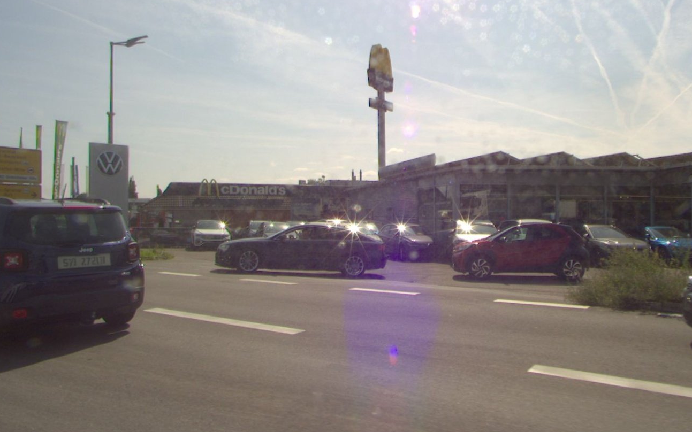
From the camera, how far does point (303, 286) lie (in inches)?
416

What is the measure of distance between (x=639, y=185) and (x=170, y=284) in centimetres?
2057

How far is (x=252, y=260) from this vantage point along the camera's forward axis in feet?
45.9

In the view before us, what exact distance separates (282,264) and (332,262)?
51.3 inches

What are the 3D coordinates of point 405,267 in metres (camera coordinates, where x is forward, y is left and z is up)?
(18.13, -2.10, -1.71)

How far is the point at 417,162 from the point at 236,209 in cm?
1875

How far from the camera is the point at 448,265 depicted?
18604 millimetres

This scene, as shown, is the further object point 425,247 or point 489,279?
point 425,247

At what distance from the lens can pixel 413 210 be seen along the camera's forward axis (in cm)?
2582

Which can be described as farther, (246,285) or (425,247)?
(425,247)

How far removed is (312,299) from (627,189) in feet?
73.3

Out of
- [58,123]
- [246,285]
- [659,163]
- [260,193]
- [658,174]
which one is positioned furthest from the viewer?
[58,123]

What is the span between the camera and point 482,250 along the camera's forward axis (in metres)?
13.8

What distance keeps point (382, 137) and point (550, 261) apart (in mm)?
26114

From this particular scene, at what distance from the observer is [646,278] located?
7.29 m

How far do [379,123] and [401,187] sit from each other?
12.5 meters

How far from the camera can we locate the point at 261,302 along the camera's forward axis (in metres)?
8.83

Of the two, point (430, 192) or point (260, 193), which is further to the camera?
point (260, 193)

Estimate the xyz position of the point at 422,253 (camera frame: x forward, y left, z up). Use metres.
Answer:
(20.64, -3.06, -1.41)

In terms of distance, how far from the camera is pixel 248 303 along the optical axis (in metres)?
8.76

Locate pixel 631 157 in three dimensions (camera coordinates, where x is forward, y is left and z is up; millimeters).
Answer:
(22806, -13025, 2537)

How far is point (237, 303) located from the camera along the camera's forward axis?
8.77 meters

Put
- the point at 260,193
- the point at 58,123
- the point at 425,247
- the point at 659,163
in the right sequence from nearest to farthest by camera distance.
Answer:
the point at 425,247 → the point at 659,163 → the point at 260,193 → the point at 58,123
